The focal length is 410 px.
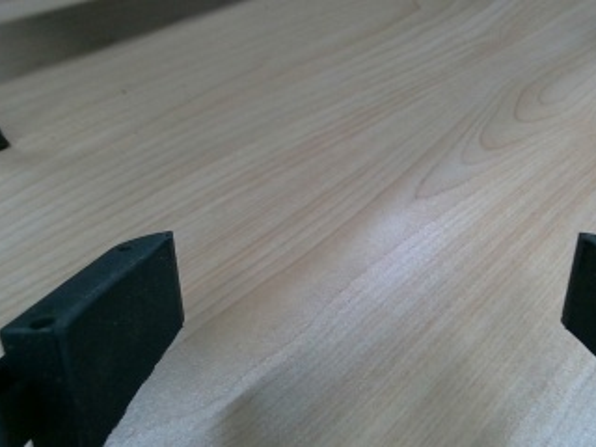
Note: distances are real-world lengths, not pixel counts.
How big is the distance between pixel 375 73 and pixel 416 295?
0.511 feet

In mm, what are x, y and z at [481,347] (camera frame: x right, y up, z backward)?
(63, -42, -133)

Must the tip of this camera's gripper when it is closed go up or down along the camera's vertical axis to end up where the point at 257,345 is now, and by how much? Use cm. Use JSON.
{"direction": "down", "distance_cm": 3.4}

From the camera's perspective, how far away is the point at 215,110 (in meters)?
0.227

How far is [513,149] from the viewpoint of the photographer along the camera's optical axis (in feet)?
0.643

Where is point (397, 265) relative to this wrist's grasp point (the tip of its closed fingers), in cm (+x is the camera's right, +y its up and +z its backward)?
(2.0, -0.9, -4.3)

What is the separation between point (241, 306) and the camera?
0.487ft

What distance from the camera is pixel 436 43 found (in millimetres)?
269

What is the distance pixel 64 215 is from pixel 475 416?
0.178 metres

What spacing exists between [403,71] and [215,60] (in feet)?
0.392

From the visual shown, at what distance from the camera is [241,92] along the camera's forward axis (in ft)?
0.782

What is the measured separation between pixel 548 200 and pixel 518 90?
91mm

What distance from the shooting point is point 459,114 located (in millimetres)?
217

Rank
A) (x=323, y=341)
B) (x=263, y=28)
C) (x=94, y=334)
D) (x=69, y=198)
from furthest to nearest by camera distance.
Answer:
1. (x=263, y=28)
2. (x=69, y=198)
3. (x=323, y=341)
4. (x=94, y=334)

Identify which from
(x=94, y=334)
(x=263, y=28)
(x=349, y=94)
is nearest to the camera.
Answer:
(x=94, y=334)

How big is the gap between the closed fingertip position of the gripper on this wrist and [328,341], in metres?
0.042

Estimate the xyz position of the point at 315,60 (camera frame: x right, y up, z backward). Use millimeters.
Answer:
(12, 105, -259)

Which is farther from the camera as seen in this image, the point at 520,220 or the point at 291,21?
the point at 291,21

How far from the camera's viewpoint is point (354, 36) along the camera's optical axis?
27.9 cm

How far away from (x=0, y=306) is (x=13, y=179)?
71mm

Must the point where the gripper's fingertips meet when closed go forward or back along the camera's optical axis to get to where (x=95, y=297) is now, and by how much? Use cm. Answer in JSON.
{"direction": "back", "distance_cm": 4.4}

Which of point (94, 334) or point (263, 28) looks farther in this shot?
point (263, 28)

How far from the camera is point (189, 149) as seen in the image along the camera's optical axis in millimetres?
206

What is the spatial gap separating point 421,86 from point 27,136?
21.7 centimetres

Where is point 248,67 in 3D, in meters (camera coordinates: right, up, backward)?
(-0.030, 0.097, -0.256)

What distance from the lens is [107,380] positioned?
0.070 meters

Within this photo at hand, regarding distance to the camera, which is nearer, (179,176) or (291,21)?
(179,176)
